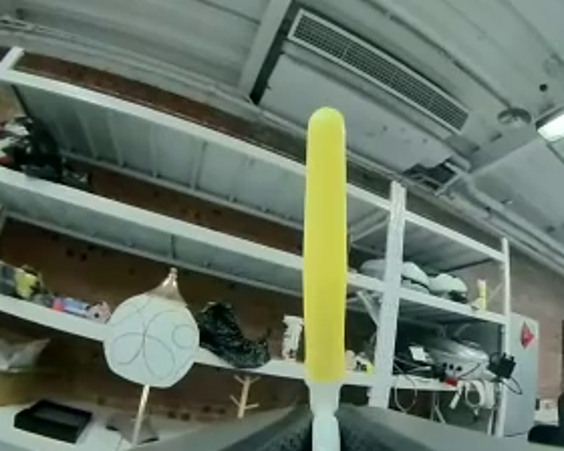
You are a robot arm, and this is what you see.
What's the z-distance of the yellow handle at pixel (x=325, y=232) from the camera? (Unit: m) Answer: 0.098
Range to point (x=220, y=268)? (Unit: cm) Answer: 169.7
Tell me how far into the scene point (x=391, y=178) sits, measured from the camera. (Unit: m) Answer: 2.345
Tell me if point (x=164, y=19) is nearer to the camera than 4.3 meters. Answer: Yes
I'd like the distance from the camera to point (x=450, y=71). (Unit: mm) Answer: 1820
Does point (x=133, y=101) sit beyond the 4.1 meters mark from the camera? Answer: No
